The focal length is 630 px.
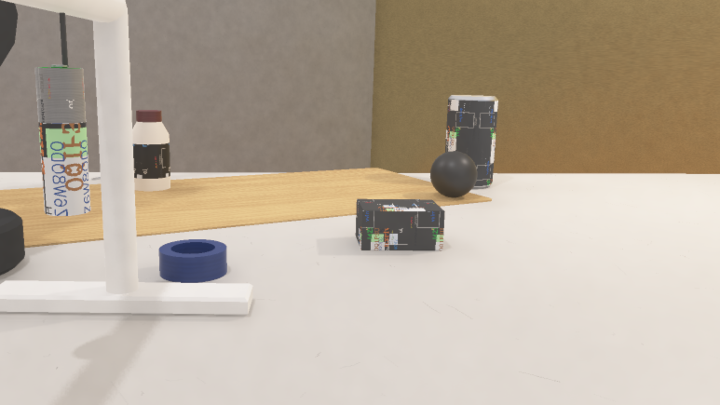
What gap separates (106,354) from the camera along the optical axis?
33.1 centimetres

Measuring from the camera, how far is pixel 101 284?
0.40 m

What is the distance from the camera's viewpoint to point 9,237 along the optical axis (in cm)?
44.3

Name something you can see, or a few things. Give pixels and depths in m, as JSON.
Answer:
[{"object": "box", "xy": [400, 224], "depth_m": 0.539}, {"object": "can", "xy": [473, 132], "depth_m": 0.828}, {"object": "bottle", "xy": [151, 152], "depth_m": 0.749}]

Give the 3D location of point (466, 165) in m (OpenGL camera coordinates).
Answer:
(0.125, 0.044, -0.748)

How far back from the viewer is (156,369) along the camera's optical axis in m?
0.32

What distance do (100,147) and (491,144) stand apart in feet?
1.89

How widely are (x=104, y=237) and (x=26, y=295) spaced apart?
5.8 cm

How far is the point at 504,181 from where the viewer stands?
3.024 ft

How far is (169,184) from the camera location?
77.7 cm

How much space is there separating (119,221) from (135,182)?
405mm

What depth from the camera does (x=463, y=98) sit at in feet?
2.71

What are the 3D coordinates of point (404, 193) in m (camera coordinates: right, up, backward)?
(0.056, 0.012, -0.796)

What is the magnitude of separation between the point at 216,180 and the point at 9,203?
0.26 metres

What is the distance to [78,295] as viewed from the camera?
1.247 ft
